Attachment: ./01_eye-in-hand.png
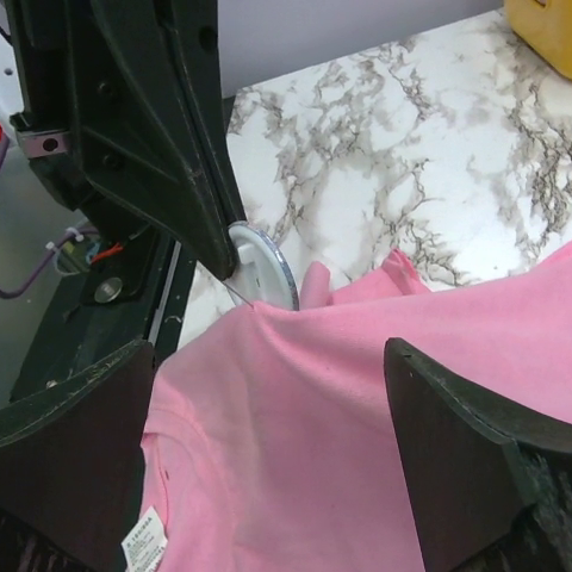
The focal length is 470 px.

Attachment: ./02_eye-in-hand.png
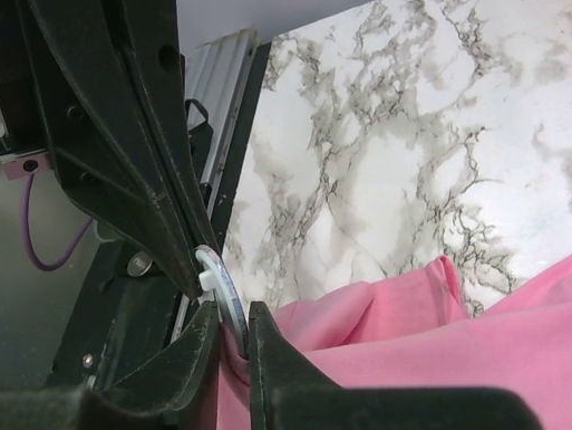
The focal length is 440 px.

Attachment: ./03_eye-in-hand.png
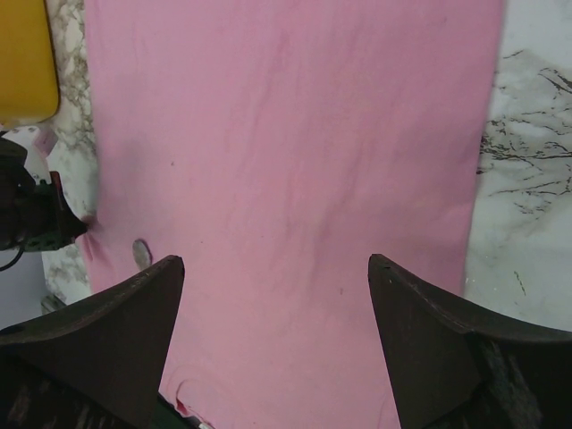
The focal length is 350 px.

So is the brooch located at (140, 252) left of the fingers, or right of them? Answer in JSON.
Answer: {"value": "left"}
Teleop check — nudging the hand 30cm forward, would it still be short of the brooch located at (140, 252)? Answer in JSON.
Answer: {"value": false}
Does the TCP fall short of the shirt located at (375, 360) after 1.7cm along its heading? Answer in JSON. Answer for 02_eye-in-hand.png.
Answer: {"value": true}
